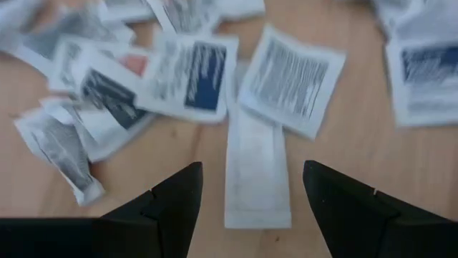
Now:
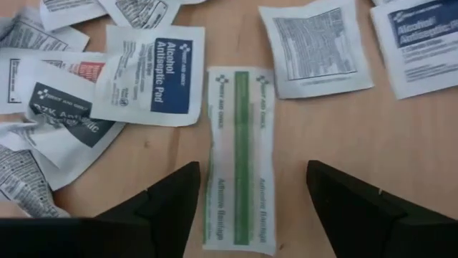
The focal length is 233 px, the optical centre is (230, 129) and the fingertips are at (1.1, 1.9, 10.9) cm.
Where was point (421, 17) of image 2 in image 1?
[429, 59]
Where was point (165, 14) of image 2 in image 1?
[205, 24]
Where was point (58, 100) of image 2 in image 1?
[105, 86]
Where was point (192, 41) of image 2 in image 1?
[226, 49]
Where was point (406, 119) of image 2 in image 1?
[404, 144]
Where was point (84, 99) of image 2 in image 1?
[128, 88]
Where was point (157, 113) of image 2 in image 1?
[188, 108]
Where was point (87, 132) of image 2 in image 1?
[125, 116]
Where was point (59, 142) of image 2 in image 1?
[101, 121]
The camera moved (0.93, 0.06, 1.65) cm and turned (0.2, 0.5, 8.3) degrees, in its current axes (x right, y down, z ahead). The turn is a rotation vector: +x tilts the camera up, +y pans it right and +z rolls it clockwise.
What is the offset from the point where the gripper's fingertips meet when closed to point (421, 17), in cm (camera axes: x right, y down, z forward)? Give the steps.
Match in image 1: (429, 59)
Lens distortion: small
Corrected for the turn = (429, 59) rotated by (-0.2, -0.5, -8.3) degrees = (413, 33)
Disparity in y = 33 − 17 = 16 px
Pixels from centre = 33 − 129 = -96 px
Depth = (focal length × move down − pixels from centre × move ahead) / disparity = (233 × 0.06 − (-96) × 1.65) / 16 = (13.98 − (-158.4)) / 16 = 172.38 / 16 = 10.8 cm
Right of the camera ≈ 9.0 cm
Down from the camera ≈ -5.3 cm
Offset = (right, down, depth) − fingertips = (9.0, -5.3, 10.8) − (1.1, 1.9, 10.9) = (7.9, -7.2, -0.1) cm
Between the fingers? no
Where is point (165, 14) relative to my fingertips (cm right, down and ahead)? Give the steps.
Match in image 1: (205, 24)
Lens distortion: small
Corrected for the turn = (205, 24) rotated by (-0.2, -0.5, -8.3) degrees = (188, 30)
Disparity in x = 188 − 165 = 23 px
Pixels from centre = 188 − 230 = -42 px
Depth = (focal length × move right − pixels from centre × move ahead) / disparity = (233 × 0.93 − (-42) × 1.65) / 23 = (216.69 − (-69.3)) / 23 = 285.99 / 23 = 12.4 cm
Right of the camera = (x − centre x) × depth / focal length = (165 − 230) × 12.4 / 233 = -3.5 cm
Down from the camera = (y − centre y) × depth / focal length = (14 − 129) × 12.4 / 233 = -6.1 cm
Offset = (right, down, depth) − fingertips = (-3.5, -6.1, 12.4) − (1.1, 1.9, 10.9) = (-4.6, -8.0, 1.5) cm
Between the fingers? no
